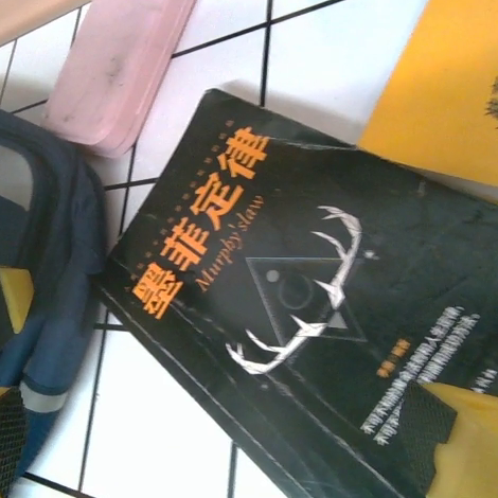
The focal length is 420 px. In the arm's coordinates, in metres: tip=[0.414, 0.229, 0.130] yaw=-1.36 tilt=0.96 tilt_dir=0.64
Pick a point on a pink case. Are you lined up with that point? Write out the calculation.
Pink case: at (124, 64)
Spot straight below the gripper: (336, 411)
Offset right in the image ≈ -0.118 m
Offset up in the image ≈ 0.238 m
Image right, in the arm's axes = (cos(yaw), sin(yaw)) = (cos(-1.36), sin(-1.36)) = (0.209, -0.978)
Image up, in the arm's axes = (-sin(yaw), cos(yaw)) = (0.978, 0.209)
Move = offset right · image right + offset up · image up = -0.118 · (0.209, -0.978) + 0.238 · (0.978, 0.209) = (0.208, 0.165) m
Goal = tip + move = (0.414, 0.229) + (0.208, 0.165) = (0.622, 0.394) m
Distance to move = √(0.208² + 0.165²) = 0.265 m
Lined up (within 0.02 m)? 0.265 ≥ 0.02, so no
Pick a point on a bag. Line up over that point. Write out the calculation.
Bag: at (61, 223)
Spot straight below the gripper: (336, 411)
Offset right in the image ≈ -0.152 m
Offset up in the image ≈ 0.115 m
Image right, in the arm's axes = (cos(yaw), sin(yaw)) = (cos(-1.36), sin(-1.36)) = (0.209, -0.978)
Image up, in the arm's axes = (-sin(yaw), cos(yaw)) = (0.978, 0.209)
Move = offset right · image right + offset up · image up = -0.152 · (0.209, -0.978) + 0.115 · (0.978, 0.209) = (0.081, 0.173) m
Goal = tip + move = (0.414, 0.229) + (0.081, 0.173) = (0.495, 0.402) m
Distance to move = √(0.081² + 0.173²) = 0.191 m
Already lined up (within 0.02 m)? 0.191 ≥ 0.02, so no
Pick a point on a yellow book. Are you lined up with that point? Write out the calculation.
Yellow book: at (468, 90)
Spot straight below the gripper: (336, 411)
Offset right in the image ≈ 0.075 m
Offset up in the image ≈ 0.128 m
Image right, in the arm's axes = (cos(yaw), sin(yaw)) = (cos(-1.36), sin(-1.36)) = (0.209, -0.978)
Image up, in the arm's axes = (-sin(yaw), cos(yaw)) = (0.978, 0.209)
Move = offset right · image right + offset up · image up = 0.075 · (0.209, -0.978) + 0.128 · (0.978, 0.209) = (0.141, -0.047) m
Goal = tip + move = (0.414, 0.229) + (0.141, -0.047) = (0.555, 0.182) m
Distance to move = √(0.141² + (-0.047)²) = 0.149 m
Lined up (within 0.02 m)? 0.149 ≥ 0.02, so no
